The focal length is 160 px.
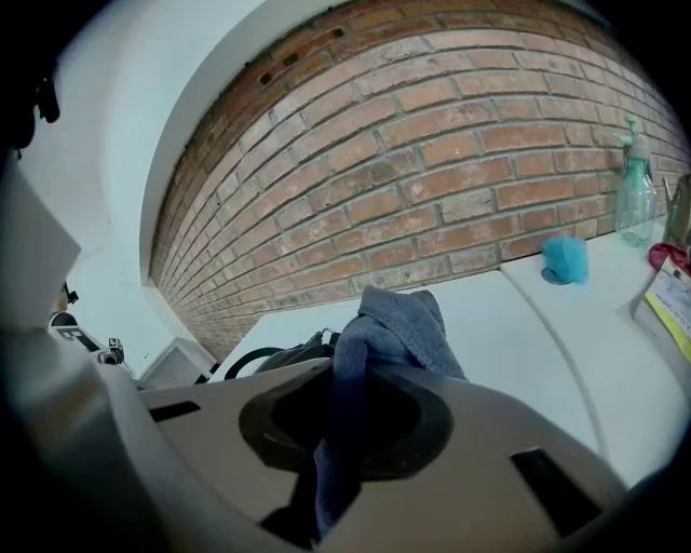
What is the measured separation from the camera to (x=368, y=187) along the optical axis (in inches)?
12.17

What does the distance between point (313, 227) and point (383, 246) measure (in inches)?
6.95

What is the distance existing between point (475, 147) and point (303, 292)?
1.853ft

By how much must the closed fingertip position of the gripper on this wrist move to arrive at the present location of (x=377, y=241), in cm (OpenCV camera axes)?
(7.6, -13.4, 25.6)

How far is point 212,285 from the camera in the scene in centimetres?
68.7

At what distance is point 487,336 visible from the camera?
0.200 meters

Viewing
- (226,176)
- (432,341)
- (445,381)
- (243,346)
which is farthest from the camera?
(243,346)

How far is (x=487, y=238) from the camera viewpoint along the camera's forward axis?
284 mm

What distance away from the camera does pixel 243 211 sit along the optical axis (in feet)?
1.375

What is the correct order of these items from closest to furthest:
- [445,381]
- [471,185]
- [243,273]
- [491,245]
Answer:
[445,381]
[471,185]
[491,245]
[243,273]

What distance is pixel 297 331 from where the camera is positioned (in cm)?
44.1

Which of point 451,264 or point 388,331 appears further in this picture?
point 451,264

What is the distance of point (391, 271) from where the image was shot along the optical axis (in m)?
0.390

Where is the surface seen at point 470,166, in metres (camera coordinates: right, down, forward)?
(0.235, -0.211, 0.232)

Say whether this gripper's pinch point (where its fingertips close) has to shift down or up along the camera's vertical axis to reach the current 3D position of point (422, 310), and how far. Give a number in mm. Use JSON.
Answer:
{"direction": "up", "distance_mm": 29}

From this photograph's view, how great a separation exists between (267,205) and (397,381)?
0.468 m

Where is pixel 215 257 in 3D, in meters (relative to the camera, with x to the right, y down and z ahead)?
(-0.548, -0.081, 0.568)

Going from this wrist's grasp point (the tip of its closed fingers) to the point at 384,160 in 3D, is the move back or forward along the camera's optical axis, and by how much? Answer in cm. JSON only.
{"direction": "forward", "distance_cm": 16.7}

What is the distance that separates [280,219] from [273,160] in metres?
0.151

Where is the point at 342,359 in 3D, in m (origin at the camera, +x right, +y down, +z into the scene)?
(-0.003, 0.048, 0.089)

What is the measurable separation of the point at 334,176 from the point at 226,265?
1.805 feet

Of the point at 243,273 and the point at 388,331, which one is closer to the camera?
the point at 388,331

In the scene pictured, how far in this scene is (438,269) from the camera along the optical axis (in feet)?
1.155

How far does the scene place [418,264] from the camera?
0.361m

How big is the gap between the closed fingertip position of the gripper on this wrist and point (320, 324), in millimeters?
338

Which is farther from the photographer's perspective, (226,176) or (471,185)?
(226,176)

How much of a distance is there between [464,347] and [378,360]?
0.208 meters
